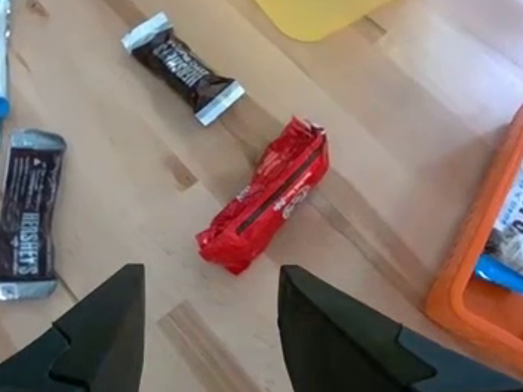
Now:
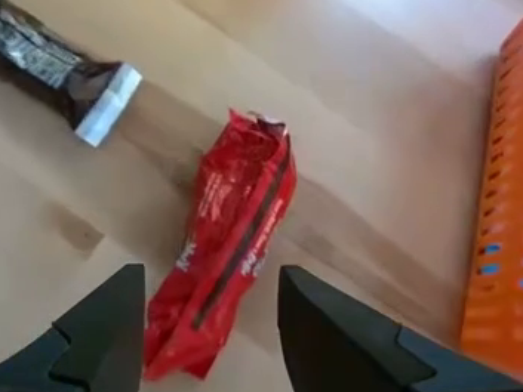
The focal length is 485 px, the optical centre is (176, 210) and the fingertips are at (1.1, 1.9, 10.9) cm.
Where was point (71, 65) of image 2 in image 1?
[202, 75]
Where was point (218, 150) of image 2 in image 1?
[279, 139]
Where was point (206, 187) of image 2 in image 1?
[266, 159]
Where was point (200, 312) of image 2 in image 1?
[242, 225]
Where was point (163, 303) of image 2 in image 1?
[222, 218]
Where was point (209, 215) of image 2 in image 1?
[262, 173]
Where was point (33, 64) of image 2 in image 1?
[180, 70]
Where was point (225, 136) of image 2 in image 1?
[286, 131]
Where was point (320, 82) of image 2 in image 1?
[367, 116]
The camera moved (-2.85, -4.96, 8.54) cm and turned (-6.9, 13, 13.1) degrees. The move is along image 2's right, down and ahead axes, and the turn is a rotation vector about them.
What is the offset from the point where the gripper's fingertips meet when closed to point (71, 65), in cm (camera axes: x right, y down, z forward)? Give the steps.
In image 1: (202, 75)
Lens distortion: small
Without the rotation = (202, 75) rotated by (6.9, -13, -13.1) degrees = (50, 17)
Parallax in y = 17 - 65 = -48 px
Pixels from centre = 17 - 210 = -193 px
Depth = (focal length * move down - pixels from centre * move ahead) / parallax = (485 * (-4.96) - (-193) * 8.54) / (-48) = (-2405.6 - (-1648.22)) / (-48) = -757.38 / (-48) = 15.8 cm
Right of the camera = (x - centre x) * depth / focal length = (71 - 176) * 15.8 / 485 = -3.4 cm
Down from the camera = (y - centre y) * depth / focal length = (65 - 210) * 15.8 / 485 = -4.7 cm
Offset = (right, down, depth) - fingertips = (-3.4, -4.7, 15.8) - (1.1, 1.9, 10.9) = (-4.5, -6.6, 4.9) cm
Between the fingers? no
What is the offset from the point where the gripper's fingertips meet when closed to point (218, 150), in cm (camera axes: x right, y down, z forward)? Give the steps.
In image 1: (279, 139)
Lens distortion: small
Without the rotation = (279, 139) rotated by (6.9, -13, -13.1) degrees = (144, 71)
Parallax in y = 71 - 150 = -79 px
Pixels from centre = 71 - 210 = -139 px
Depth = (focal length * move down - pixels from centre * move ahead) / parallax = (485 * (-4.96) - (-139) * 8.54) / (-79) = (-2405.6 - (-1187.06)) / (-79) = -1218.54 / (-79) = 15.4 cm
Right of the camera = (x - centre x) * depth / focal length = (218 - 176) * 15.4 / 485 = 1.3 cm
Down from the camera = (y - centre y) * depth / focal length = (150 - 210) * 15.4 / 485 = -1.9 cm
Offset = (right, down, depth) - fingertips = (1.3, -1.9, 15.4) - (1.1, 1.9, 10.9) = (0.2, -3.8, 4.5) cm
Between the fingers? no
